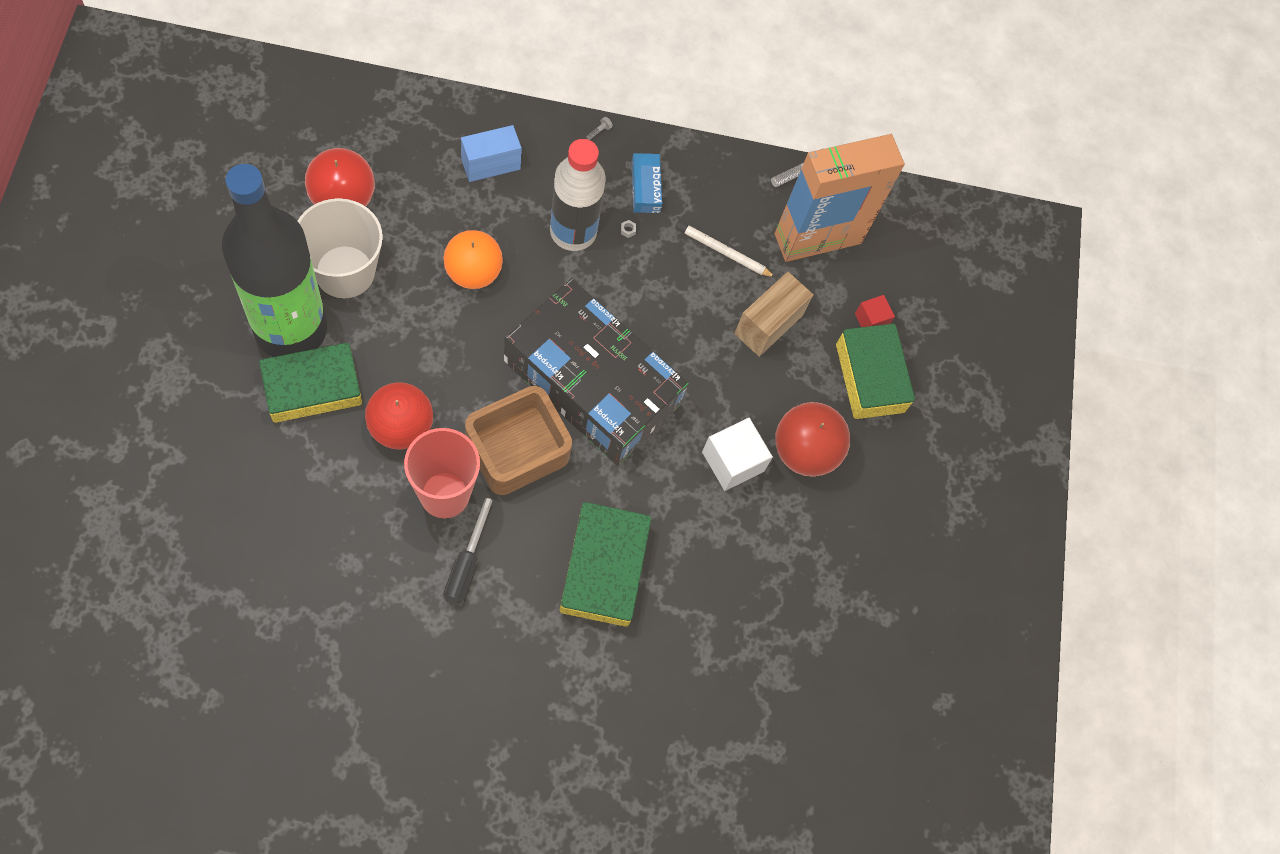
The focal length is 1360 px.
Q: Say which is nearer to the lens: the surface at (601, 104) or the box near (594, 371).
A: the box near (594, 371)
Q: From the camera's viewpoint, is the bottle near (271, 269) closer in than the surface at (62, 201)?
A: yes
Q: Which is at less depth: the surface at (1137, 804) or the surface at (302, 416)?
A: the surface at (302, 416)
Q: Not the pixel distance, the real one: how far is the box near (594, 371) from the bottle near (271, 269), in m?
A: 0.34 m
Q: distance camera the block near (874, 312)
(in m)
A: 1.48 m
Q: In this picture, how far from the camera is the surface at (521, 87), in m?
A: 2.31 m
